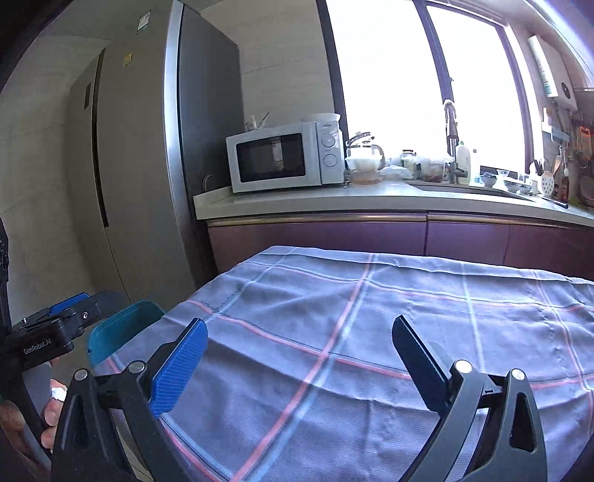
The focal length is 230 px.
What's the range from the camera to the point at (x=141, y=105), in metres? 0.517m
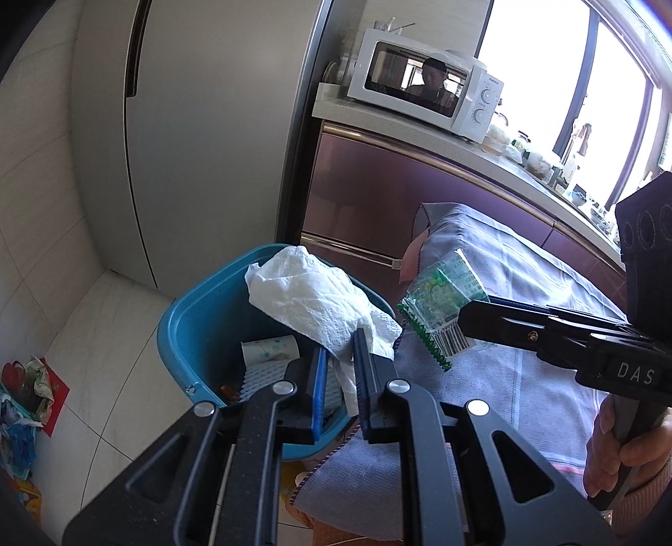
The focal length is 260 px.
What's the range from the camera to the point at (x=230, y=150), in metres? 0.501m
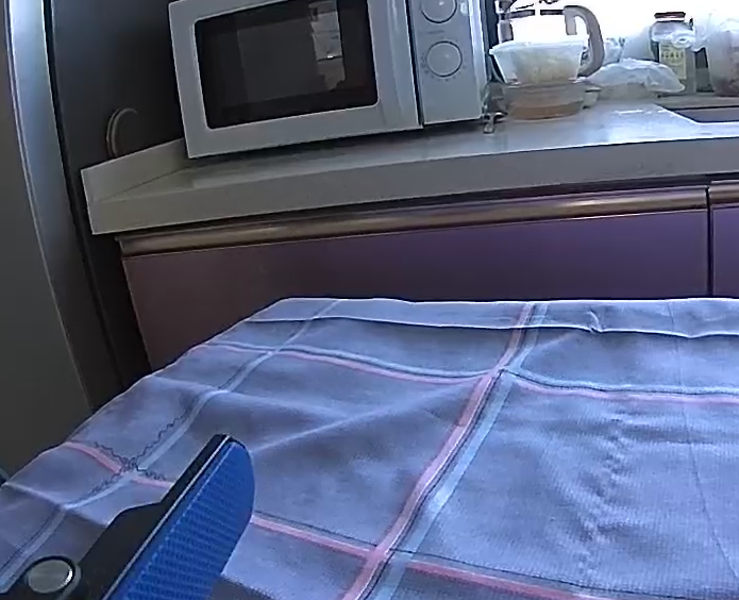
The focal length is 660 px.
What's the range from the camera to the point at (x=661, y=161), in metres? 0.623m
